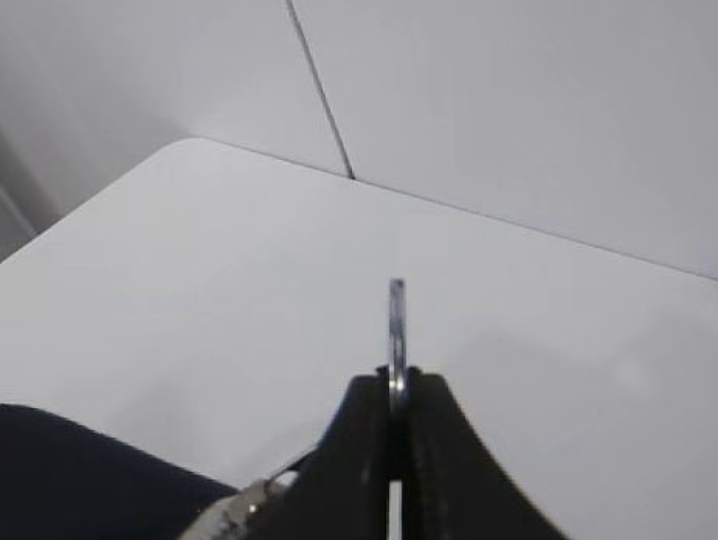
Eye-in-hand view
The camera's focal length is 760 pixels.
Does the camera see pixel (403, 447) at a greater distance than pixel (577, 380)?
no
Which of these two is further from the camera: pixel (413, 349), pixel (315, 76)?
pixel (315, 76)
Between pixel (608, 354) and pixel (171, 224), which is further from where the shot was taken?
pixel (171, 224)
Let me know the depth of pixel (707, 270).
373 millimeters
Pixel (315, 76) from pixel (608, 354), distance?
252 millimeters
